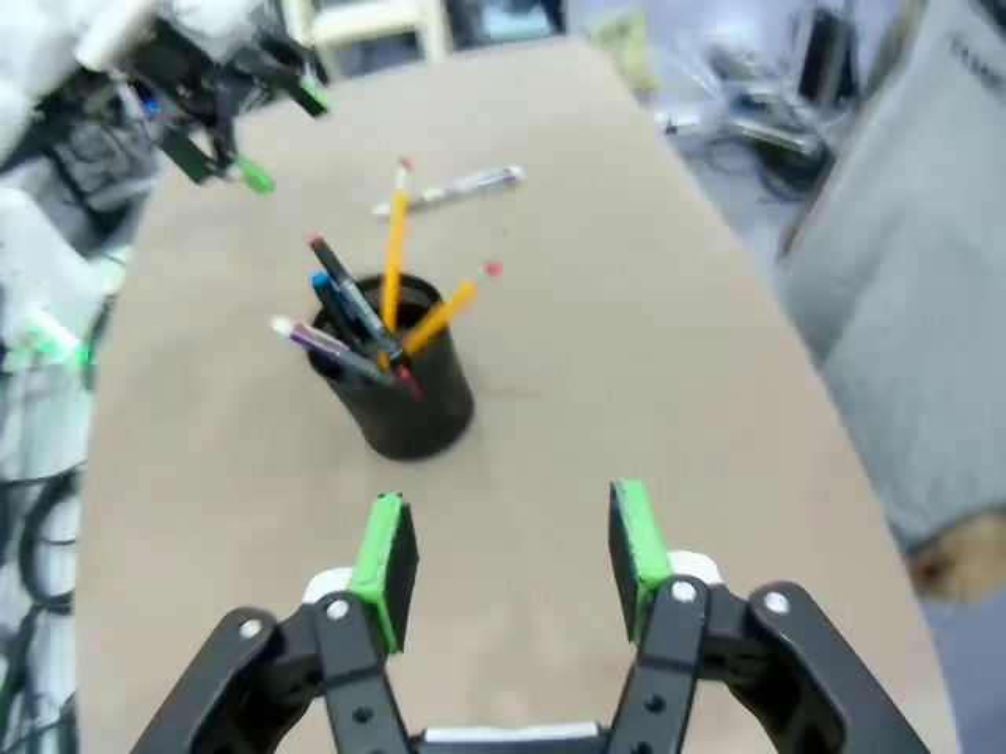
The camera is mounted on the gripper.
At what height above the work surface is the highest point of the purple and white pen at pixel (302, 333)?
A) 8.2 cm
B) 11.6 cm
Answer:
B) 11.6 cm
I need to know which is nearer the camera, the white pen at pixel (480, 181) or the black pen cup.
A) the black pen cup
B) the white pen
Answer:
A) the black pen cup
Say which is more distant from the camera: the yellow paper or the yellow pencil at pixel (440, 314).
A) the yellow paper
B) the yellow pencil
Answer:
A) the yellow paper
